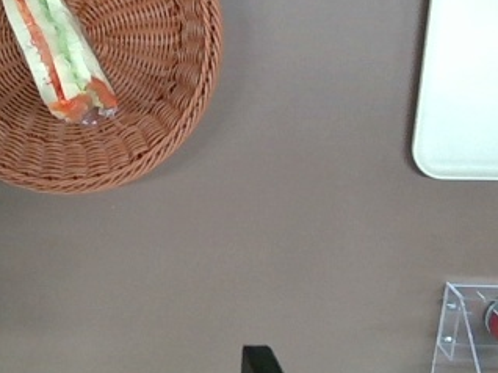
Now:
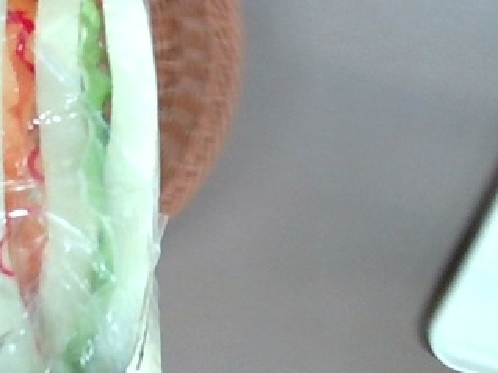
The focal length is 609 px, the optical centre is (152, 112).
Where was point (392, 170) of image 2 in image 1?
[347, 47]
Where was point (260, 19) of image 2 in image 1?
out of view
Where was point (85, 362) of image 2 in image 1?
moved
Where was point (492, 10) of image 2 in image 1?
out of view
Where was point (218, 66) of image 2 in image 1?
[205, 3]
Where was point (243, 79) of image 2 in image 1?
[227, 15]
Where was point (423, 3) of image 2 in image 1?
out of view
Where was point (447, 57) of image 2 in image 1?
out of view
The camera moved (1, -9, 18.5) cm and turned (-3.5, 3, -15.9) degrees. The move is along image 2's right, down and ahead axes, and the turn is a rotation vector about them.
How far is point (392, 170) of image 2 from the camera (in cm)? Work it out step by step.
Match in image 1: (347, 47)
Lens distortion: small
With the camera's turn undone = (347, 47) rotated by (3.5, -3, 15.9) degrees = (329, 62)
Disparity in y = 62 - 170 = -108 px
Pixels from centre = 62 - 112 = -50 px
Depth = (focal length * move down - pixels from centre * move ahead) / disparity = (609 * (-9) - (-50) * 18.5) / (-108) = (-5481 - (-925)) / (-108) = -4556 / (-108) = 42.2 cm
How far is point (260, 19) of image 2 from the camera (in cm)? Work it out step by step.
Match in image 1: out of view, so can't triangulate
Estimated depth: about 39.7 cm
